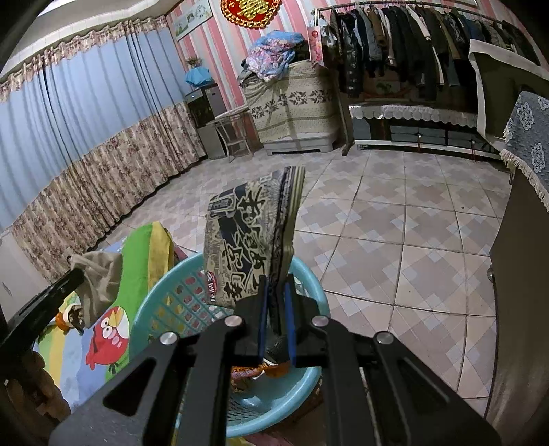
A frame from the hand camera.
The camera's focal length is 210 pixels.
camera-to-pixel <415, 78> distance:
98.0 cm
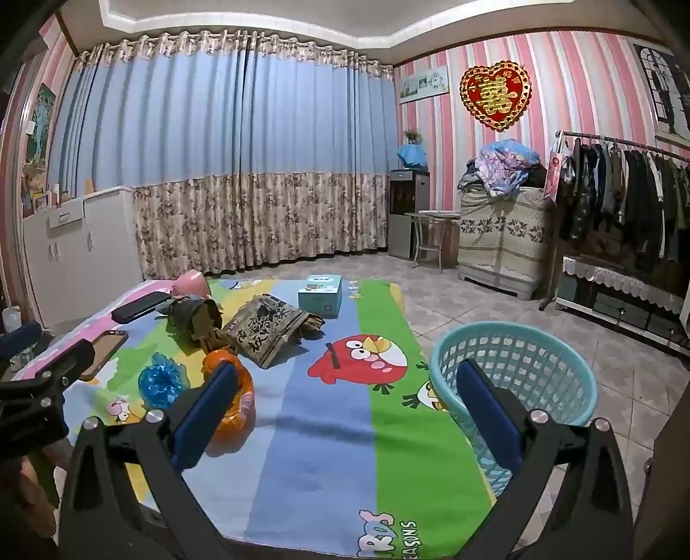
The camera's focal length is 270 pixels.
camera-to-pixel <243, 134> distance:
211.1 cm
